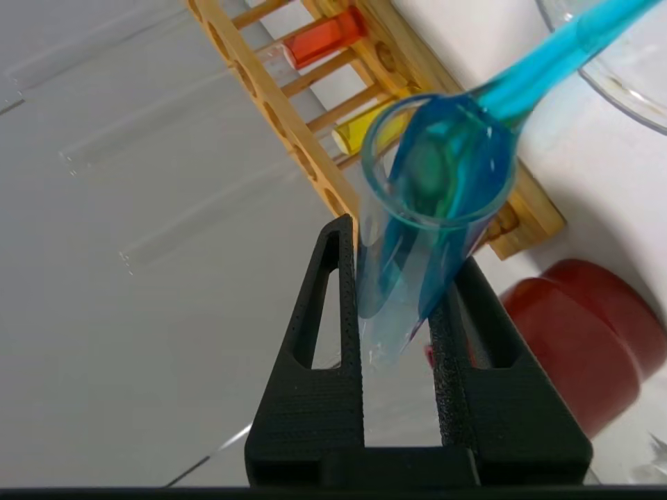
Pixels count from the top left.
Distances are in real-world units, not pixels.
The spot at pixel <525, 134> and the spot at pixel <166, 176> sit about 35cm from each other.
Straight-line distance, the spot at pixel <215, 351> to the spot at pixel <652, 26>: 39cm.
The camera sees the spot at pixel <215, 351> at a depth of 42cm.
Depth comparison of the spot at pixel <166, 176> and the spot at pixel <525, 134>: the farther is the spot at pixel <166, 176>.
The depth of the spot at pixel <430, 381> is 42cm.
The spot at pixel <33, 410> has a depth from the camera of 41cm.
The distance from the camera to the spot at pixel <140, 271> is 43cm.
